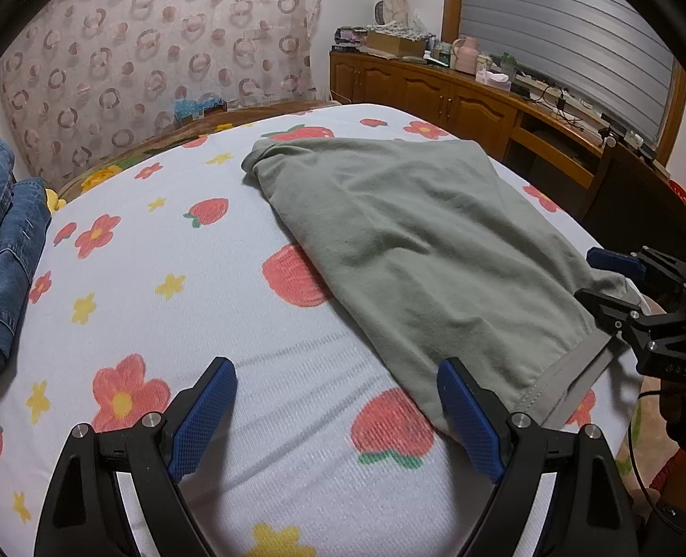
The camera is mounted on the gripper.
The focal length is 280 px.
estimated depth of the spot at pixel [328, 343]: 132 mm
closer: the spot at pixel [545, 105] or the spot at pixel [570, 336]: the spot at pixel [570, 336]
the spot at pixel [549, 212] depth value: 222 mm
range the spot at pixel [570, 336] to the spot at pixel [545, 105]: 1586 mm
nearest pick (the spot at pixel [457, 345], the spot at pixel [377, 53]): the spot at pixel [457, 345]
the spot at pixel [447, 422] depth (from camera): 102 mm
